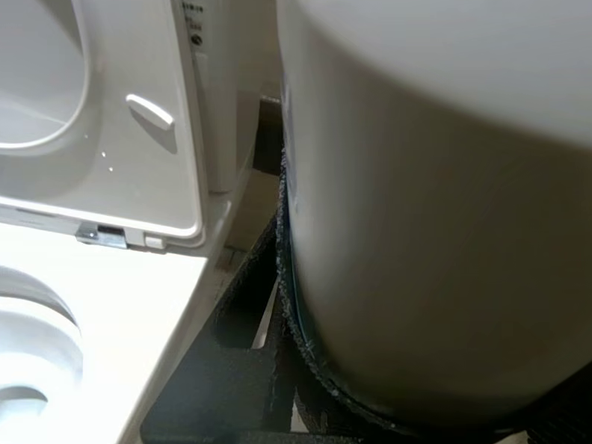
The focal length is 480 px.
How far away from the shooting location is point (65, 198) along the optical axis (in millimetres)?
540

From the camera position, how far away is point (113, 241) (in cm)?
56.7

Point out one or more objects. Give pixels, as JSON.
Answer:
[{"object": "cleaner", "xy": [478, 226]}]

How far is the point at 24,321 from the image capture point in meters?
0.60

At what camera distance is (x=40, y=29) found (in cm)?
45.7

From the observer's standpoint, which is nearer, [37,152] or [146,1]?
[146,1]

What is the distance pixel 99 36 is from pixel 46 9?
67 mm

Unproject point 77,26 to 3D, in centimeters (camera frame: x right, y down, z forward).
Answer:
(-18.5, -16.8, 44.6)

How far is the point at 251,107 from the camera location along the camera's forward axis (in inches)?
21.74

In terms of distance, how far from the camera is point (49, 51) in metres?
0.47

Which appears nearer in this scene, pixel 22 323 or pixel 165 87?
pixel 165 87

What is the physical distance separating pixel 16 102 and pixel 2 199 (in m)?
0.11

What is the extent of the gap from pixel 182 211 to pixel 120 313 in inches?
4.81

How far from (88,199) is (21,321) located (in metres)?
0.18

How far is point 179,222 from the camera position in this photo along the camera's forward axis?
535 millimetres

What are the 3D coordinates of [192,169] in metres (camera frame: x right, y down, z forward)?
(-0.098, -0.051, 0.488)

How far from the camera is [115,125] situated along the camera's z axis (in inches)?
18.47

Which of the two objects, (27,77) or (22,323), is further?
(22,323)
